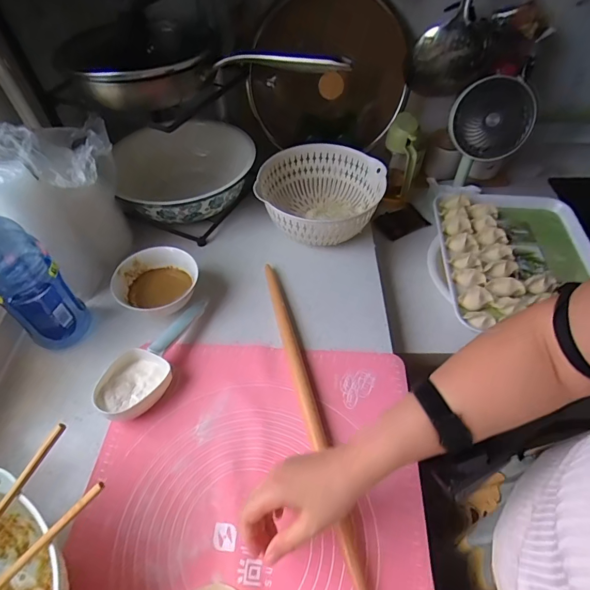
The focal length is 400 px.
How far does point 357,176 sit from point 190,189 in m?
0.373

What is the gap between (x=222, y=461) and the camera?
493mm

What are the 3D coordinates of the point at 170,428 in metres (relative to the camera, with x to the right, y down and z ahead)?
(-0.163, 0.175, 0.519)

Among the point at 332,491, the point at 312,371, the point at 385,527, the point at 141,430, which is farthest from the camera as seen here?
the point at 312,371

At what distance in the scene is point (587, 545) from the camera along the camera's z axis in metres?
0.195

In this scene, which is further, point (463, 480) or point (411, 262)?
point (411, 262)

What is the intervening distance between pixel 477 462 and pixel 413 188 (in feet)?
2.247

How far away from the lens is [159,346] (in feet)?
1.838

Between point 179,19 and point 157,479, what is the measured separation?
0.768m

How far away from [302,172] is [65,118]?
0.424 m

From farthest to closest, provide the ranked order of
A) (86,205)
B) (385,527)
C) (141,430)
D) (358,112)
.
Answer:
(358,112) → (86,205) → (141,430) → (385,527)

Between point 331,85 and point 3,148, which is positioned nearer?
point 3,148

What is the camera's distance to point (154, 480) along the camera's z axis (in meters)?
0.483

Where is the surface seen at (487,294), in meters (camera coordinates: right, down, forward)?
(0.312, -0.001, 0.640)

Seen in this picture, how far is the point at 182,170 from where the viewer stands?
858mm

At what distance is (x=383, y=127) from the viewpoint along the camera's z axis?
95.3 centimetres

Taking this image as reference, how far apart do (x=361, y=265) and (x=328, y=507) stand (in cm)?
43.2

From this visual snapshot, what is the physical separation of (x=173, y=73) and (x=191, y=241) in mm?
284

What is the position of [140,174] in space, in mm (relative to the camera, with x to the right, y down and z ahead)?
(-334, -259, 853)

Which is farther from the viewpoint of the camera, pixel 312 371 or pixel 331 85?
pixel 331 85

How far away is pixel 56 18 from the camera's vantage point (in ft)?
2.160

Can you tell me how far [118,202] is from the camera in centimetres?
69.1

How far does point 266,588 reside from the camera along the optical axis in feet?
1.357
